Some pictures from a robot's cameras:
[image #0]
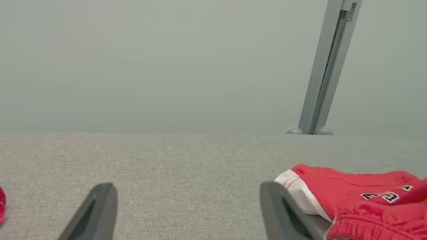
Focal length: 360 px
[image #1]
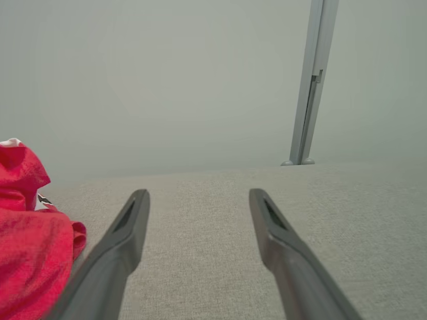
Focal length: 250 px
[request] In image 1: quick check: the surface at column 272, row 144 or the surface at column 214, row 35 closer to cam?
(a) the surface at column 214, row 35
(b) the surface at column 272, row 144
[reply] (a) the surface at column 214, row 35
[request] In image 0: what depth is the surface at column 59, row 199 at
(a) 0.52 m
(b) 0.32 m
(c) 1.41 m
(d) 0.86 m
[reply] (b) 0.32 m
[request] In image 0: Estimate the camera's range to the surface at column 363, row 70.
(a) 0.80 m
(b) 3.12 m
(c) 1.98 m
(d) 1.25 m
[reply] (a) 0.80 m
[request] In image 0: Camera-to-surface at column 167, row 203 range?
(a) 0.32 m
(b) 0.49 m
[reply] (a) 0.32 m
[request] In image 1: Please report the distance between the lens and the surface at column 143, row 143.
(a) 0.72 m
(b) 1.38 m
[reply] (a) 0.72 m
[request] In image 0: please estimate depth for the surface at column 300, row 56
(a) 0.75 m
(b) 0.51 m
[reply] (a) 0.75 m
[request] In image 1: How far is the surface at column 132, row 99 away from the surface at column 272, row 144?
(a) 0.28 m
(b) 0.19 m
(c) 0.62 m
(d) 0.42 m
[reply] (d) 0.42 m
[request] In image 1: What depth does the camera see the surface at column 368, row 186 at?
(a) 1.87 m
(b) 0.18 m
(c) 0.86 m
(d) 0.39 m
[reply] (d) 0.39 m
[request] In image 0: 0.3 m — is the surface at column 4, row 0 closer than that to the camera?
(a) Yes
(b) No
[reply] (b) No
